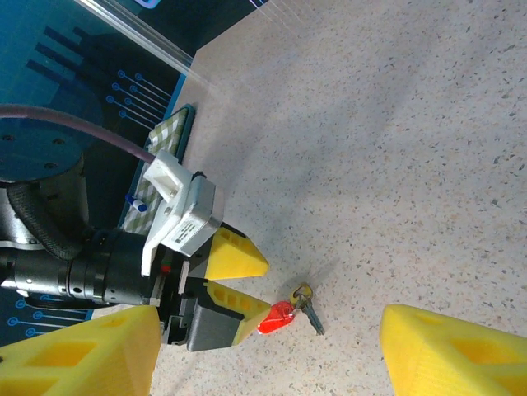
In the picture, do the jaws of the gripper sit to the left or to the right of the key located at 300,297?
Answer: left
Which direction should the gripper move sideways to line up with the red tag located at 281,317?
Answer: right
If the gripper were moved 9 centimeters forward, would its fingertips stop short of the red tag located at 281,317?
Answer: yep
